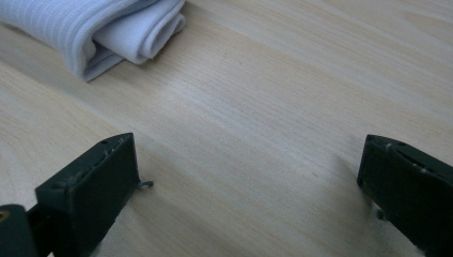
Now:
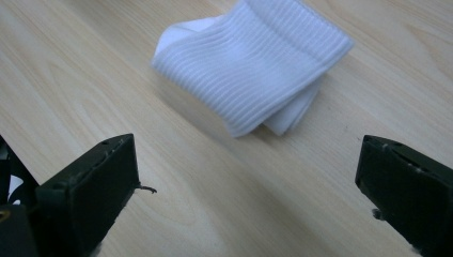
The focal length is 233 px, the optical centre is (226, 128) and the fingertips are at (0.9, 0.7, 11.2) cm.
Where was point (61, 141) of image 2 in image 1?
out of view
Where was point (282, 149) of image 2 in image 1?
[149, 87]
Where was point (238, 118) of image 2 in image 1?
[59, 26]
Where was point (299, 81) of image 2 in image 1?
out of view
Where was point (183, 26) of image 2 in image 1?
out of view
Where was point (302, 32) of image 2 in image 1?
out of view
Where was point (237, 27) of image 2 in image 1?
out of view
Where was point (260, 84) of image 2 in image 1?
out of view
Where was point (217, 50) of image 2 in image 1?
out of view
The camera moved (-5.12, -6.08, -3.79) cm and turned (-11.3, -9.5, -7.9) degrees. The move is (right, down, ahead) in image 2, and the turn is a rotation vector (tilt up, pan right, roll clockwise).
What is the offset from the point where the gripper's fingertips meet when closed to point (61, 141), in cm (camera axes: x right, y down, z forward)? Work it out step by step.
Same point in image 1: out of view, so can't triangulate
Depth by eye ~ 17.4 cm
Right of the camera = (x - centre x) * depth / focal length = (61 - 226) * 17.4 / 233 = -12.3 cm
Down from the camera = (y - centre y) * depth / focal length = (141 - 128) * 17.4 / 233 = 1.0 cm
From the fingertips = (right, down, depth) - fingertips = (-12.3, 1.0, 17.4) - (0.9, 0.7, 11.2) = (-13.2, 0.3, 6.2) cm
Would the fingertips close on that exact spot? no
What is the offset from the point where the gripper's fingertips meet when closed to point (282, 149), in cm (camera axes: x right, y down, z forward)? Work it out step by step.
Same point in image 1: (149, 87)
Lens distortion: small
With the camera's turn undone = (149, 87) rotated by (11.3, 9.5, 7.9) degrees = (196, 32)
Parallax in y = 32 - 149 = -117 px
Pixels from centre = 32 - 128 = -96 px
Depth = (focal length * move down - pixels from centre * move ahead) / parallax = (233 * (-6.08) - (-96) * (-3.79)) / (-117) = (-1416.64 - 363.84) / (-117) = -1780.48 / (-117) = 15.2 cm
Right of the camera = (x - centre x) * depth / focal length = (282 - 226) * 15.2 / 233 = 3.7 cm
Down from the camera = (y - centre y) * depth / focal length = (149 - 128) * 15.2 / 233 = 1.4 cm
From the fingertips = (right, down, depth) - fingertips = (3.7, 1.4, 15.2) - (0.9, 0.7, 11.2) = (2.8, 0.7, 4.0) cm
Would the fingertips close on that exact spot? no
